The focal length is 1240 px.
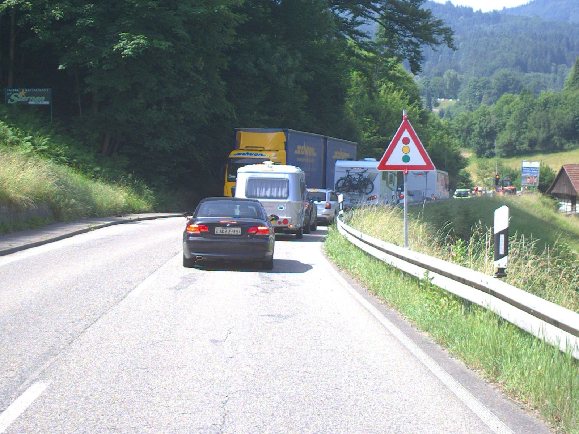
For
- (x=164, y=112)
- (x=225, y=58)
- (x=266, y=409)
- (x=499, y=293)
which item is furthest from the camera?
(x=225, y=58)

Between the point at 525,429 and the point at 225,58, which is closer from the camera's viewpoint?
the point at 525,429

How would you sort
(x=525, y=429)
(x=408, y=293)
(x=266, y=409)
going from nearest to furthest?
(x=525, y=429) < (x=266, y=409) < (x=408, y=293)

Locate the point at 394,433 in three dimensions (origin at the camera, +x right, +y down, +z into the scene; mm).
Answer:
(666, 1362, 7881)

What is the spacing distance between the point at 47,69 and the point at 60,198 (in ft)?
76.8

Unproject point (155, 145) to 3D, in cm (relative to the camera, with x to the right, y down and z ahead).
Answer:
(-601, -318, 5545)

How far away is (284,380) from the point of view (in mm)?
10012

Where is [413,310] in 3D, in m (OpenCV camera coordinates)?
(1.53, 1.14, 15.27)

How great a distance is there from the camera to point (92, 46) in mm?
53372

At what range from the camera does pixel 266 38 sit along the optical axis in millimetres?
62051

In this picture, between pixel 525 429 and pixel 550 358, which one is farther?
pixel 550 358

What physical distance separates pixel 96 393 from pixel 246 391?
3.71 ft

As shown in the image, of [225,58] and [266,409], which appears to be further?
[225,58]

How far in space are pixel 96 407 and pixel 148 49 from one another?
4423 cm

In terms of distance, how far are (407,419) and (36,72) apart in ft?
189

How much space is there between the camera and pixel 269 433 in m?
7.84

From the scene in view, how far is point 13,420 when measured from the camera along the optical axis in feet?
26.7

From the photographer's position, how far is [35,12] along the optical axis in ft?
188

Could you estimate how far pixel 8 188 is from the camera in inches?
1332

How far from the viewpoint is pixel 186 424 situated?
26.4ft

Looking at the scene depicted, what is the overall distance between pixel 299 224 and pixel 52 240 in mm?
7600

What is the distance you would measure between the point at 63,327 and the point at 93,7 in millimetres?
41541

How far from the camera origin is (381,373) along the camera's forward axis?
1050cm
